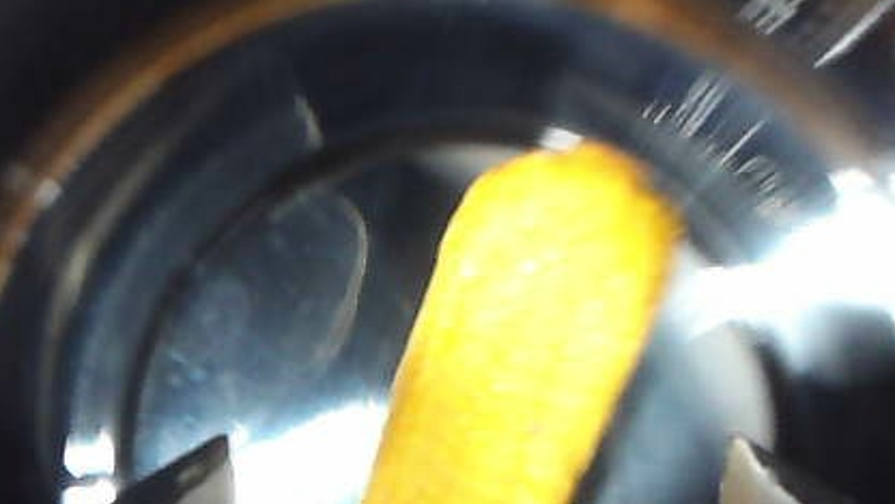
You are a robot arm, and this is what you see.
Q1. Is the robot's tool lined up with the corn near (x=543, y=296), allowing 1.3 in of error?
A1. yes

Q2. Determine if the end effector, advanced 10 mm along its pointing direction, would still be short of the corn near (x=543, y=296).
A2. yes

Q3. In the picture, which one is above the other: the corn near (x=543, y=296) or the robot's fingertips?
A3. the corn near (x=543, y=296)

